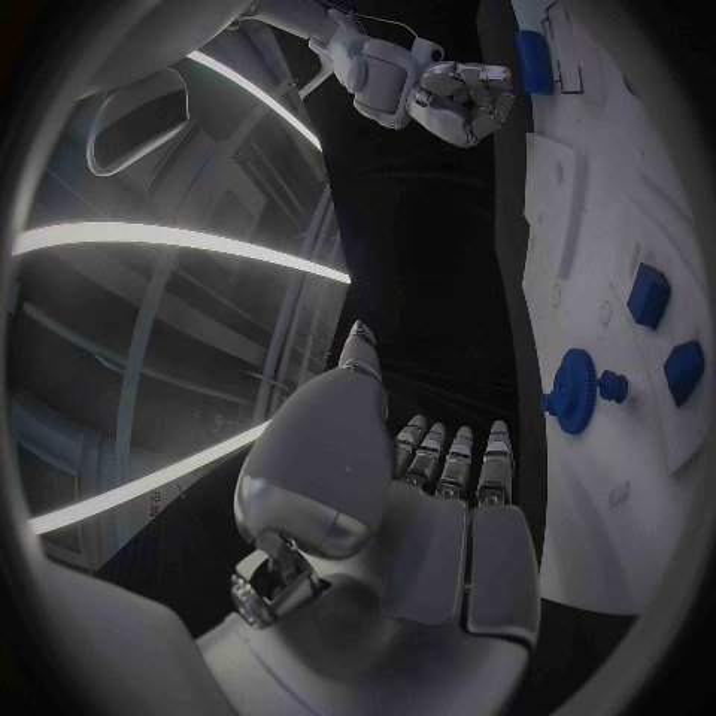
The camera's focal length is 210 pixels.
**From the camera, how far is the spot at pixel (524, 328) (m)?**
0.279 metres

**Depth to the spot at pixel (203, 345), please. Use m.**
1.674 metres

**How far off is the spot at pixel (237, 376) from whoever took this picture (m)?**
2.006 metres

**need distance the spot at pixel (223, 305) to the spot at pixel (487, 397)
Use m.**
2.325 metres

